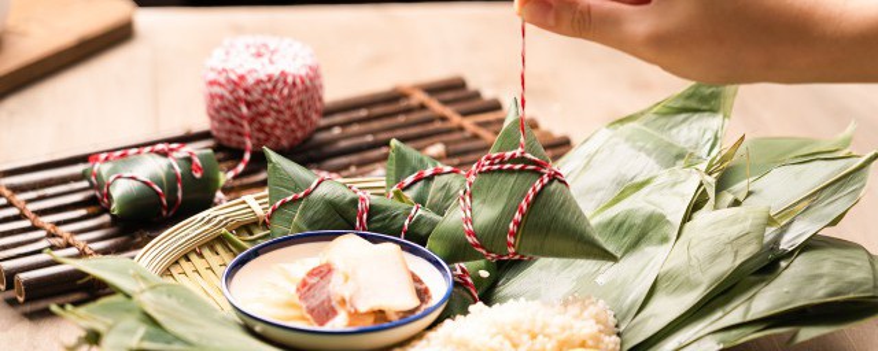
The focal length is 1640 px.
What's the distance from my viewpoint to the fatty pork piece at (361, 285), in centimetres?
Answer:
~79.1 centimetres
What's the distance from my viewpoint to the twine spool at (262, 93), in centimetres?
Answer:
~107.6 centimetres
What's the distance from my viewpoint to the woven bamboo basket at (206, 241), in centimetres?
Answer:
~89.5 centimetres
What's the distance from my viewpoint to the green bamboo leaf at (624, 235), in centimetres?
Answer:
~86.3 centimetres
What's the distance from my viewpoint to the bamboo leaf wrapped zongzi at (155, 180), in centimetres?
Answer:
~98.9 centimetres
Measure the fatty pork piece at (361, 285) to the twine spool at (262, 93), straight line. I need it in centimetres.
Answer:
~31.4 centimetres
